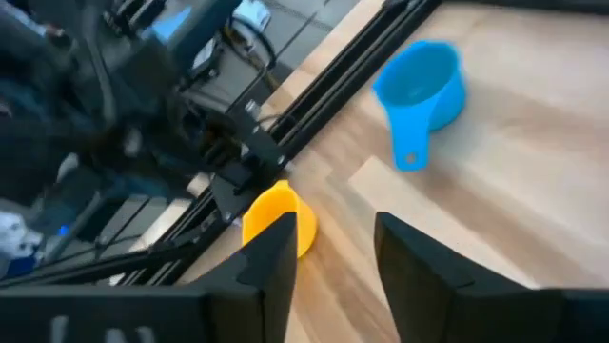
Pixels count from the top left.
[request] What's the camera depth reading for pixel (54, 42) (cm)?
[reply] 21.8 cm.
[request] the depth at pixel (212, 211) (cm)?
[reply] 49.2 cm.
[request] Compute the depth of pixel (281, 267) in camera coordinates. Give it in cm.
[reply] 7.4 cm.
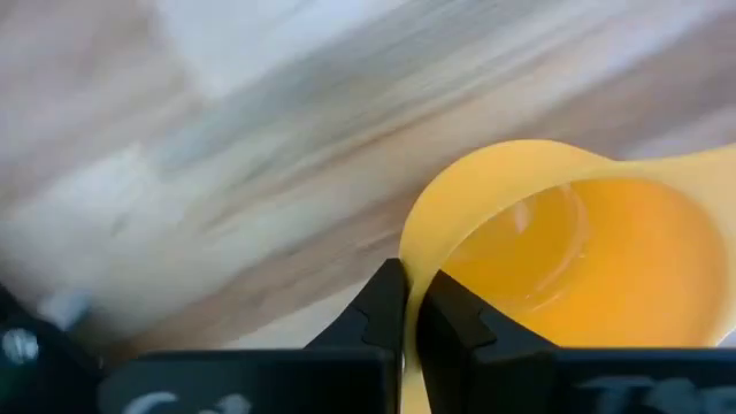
[request] What's the camera depth reading for pixel (225, 40) (cm)?
[reply] 12.1 cm.
[request] the depth at pixel (186, 120) (cm)?
[reply] 12.9 cm.
[request] Compute the depth of pixel (204, 324) in camera coordinates. Give it in cm.
[reply] 15.8 cm.
